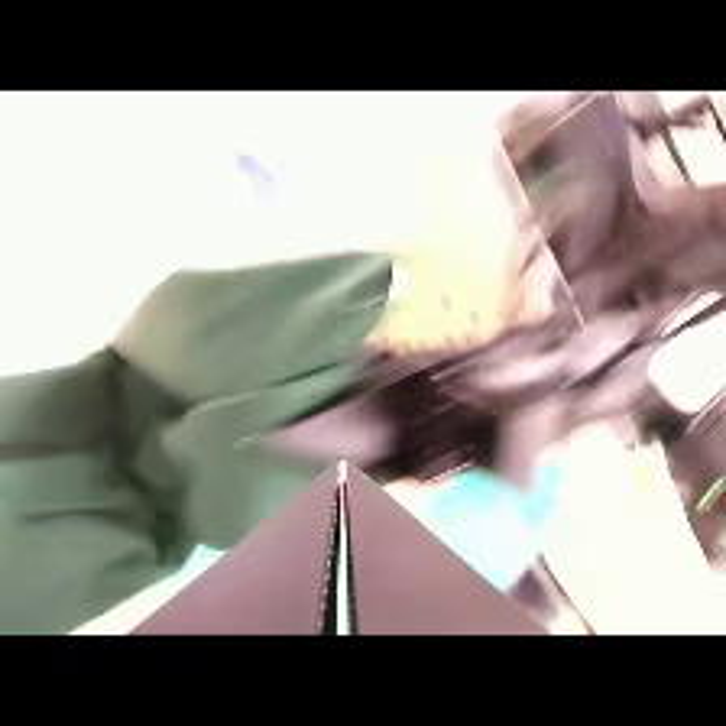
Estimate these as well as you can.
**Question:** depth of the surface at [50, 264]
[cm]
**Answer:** 59.4 centimeters.

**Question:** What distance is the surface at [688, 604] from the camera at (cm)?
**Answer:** 93.3 centimeters.

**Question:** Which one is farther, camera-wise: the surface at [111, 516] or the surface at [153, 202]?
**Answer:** The surface at [153, 202].

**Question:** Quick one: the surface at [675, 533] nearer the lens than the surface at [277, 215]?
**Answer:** No.

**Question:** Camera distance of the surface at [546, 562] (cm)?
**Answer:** 89.3 centimeters.

